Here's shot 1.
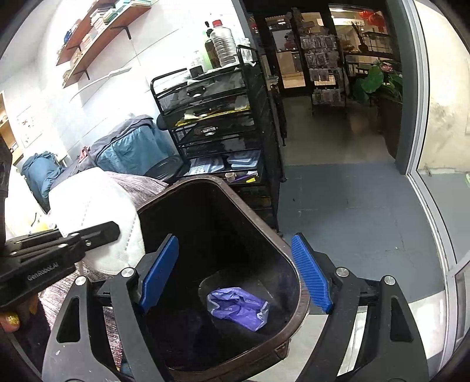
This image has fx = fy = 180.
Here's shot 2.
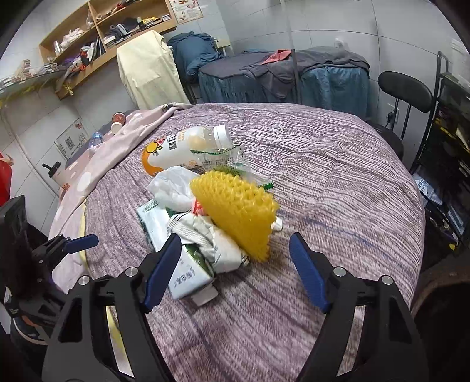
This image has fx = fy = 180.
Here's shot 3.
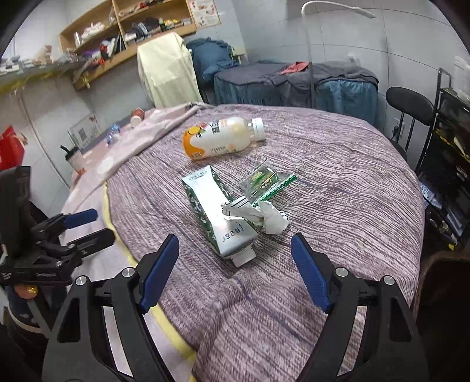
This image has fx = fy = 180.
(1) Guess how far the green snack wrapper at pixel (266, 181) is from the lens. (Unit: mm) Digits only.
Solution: 225
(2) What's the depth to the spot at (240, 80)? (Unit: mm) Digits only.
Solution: 1148
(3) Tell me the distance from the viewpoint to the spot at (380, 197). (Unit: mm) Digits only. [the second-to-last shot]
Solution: 135
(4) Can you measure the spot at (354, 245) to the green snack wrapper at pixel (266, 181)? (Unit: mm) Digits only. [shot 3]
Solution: 130
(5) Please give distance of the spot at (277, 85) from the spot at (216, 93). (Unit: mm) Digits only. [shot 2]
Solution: 900
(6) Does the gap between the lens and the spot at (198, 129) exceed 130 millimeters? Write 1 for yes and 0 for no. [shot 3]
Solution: 1
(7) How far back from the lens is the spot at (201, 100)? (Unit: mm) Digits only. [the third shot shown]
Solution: 1397
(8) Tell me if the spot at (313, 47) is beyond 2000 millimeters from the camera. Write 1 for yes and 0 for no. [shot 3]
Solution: 0
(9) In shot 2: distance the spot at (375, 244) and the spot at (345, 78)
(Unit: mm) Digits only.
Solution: 779
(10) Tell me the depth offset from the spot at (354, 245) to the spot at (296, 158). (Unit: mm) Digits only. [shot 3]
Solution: 115
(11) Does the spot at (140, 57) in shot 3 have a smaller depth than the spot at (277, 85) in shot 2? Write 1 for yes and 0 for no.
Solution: 0
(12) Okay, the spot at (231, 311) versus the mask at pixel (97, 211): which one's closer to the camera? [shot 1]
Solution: mask at pixel (97, 211)
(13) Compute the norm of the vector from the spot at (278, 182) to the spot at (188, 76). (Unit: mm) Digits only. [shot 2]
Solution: 2024
